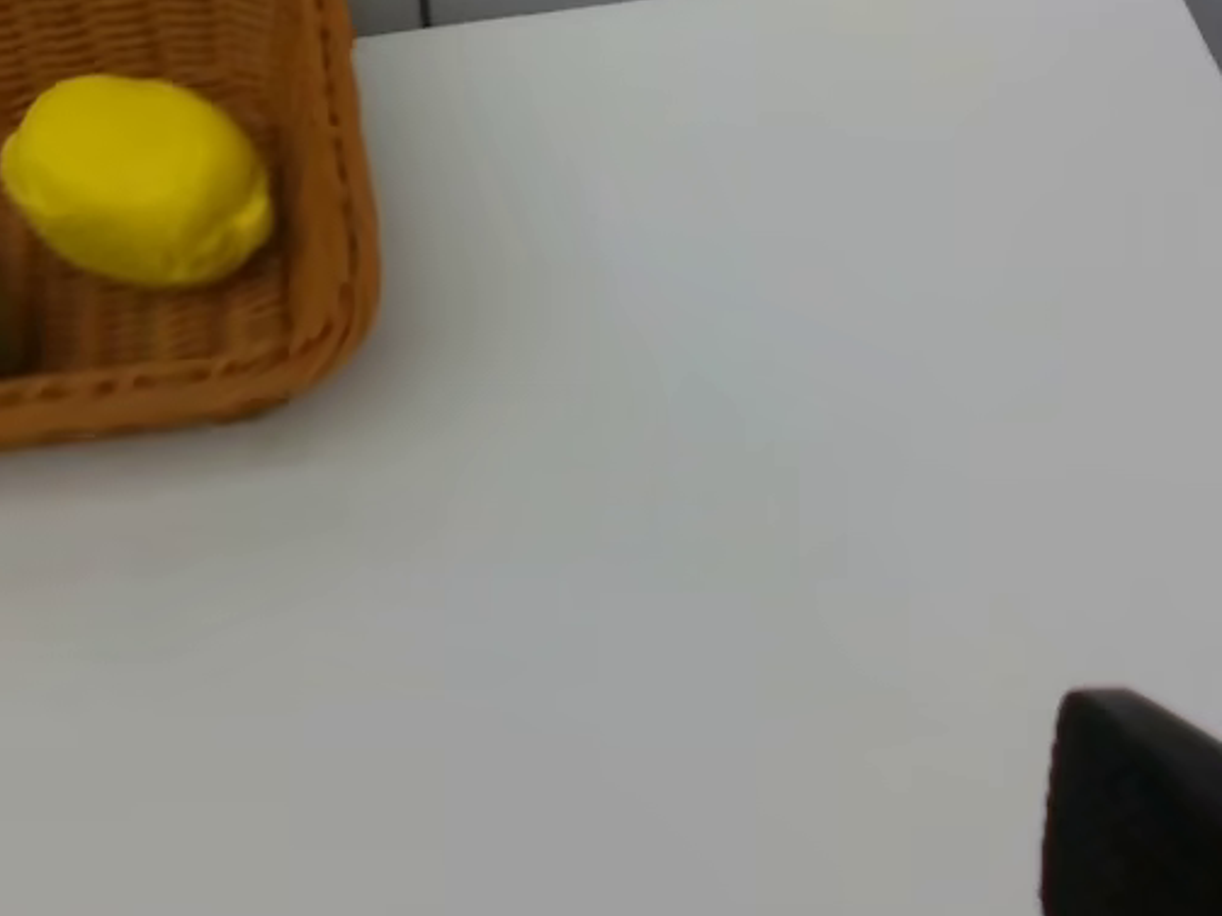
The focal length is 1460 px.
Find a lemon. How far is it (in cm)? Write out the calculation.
Pixel: (142, 181)
Edge pixels: (30, 104), (248, 260)
Size in pixels = √((248 − 30)² + (260 − 104)²) = 268 px
True size ≈ 8.1 cm
Distance from the camera = focal length × true size / size in pixels = 1460 × 8.1 / 268 = 44.1 cm
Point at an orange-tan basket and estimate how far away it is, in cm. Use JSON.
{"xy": [336, 181], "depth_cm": 44.4}
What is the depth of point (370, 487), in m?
0.464
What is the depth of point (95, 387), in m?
0.411
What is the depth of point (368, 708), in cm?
42.5
